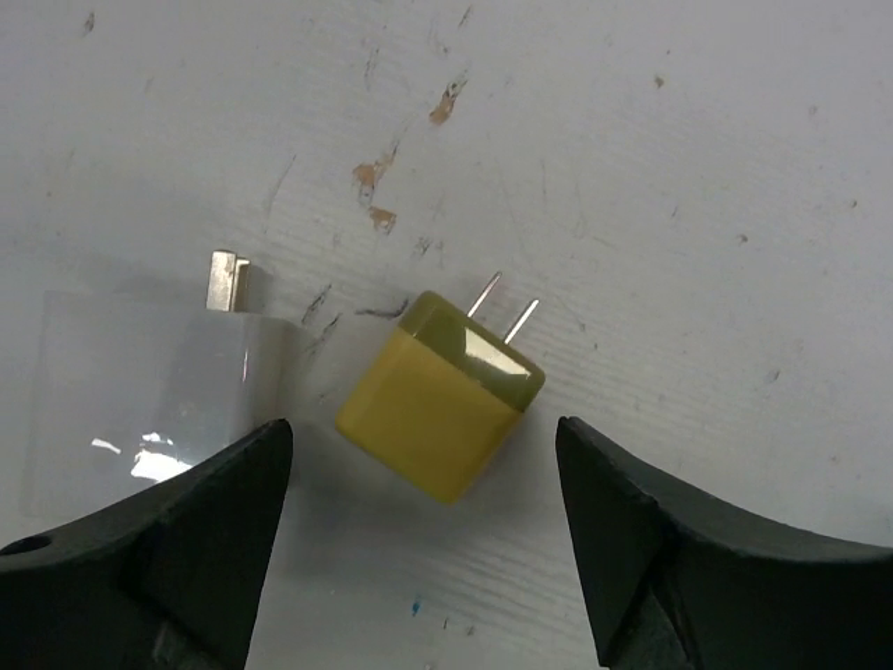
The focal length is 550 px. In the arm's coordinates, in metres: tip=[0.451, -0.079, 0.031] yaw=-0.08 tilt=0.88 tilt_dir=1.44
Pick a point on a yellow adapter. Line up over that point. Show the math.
Yellow adapter: at (448, 390)
Spot straight below the gripper: (425, 429)
Gap right in the image ≈ 0.006 m
Gap up in the image ≈ 0.011 m
Image right, in the arm's axes = (cos(yaw), sin(yaw)) = (cos(-0.08), sin(-0.08)) = (0.997, -0.080)
Image up, in the arm's axes = (-sin(yaw), cos(yaw)) = (0.080, 0.997)
Move = gap right · image right + gap up · image up = 0.006 · (0.997, -0.080) + 0.011 · (0.080, 0.997) = (0.007, 0.010) m
Target = tip + move = (0.451, -0.079) + (0.007, 0.010) = (0.458, -0.069) m
Distance to move = √(0.007² + 0.010²) = 0.012 m
Lined up to begin with (within 0.02 m)? 0.012 < 0.02, so yes
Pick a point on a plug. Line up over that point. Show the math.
Plug: at (147, 387)
Spot straight below the gripper: (425, 429)
Gap right in the image ≈ -0.072 m
Gap up in the image ≈ 0.010 m
Image right, in the arm's axes = (cos(yaw), sin(yaw)) = (cos(-0.08), sin(-0.08)) = (0.997, -0.080)
Image up, in the arm's axes = (-sin(yaw), cos(yaw)) = (0.080, 0.997)
Move = gap right · image right + gap up · image up = -0.072 · (0.997, -0.080) + 0.010 · (0.080, 0.997) = (-0.071, 0.016) m
Target = tip + move = (0.451, -0.079) + (-0.071, 0.016) = (0.380, -0.063) m
Distance to move = √((-0.071)² + 0.016²) = 0.073 m
Lined up to begin with (within 0.02 m)? 0.073 ≥ 0.02, so no
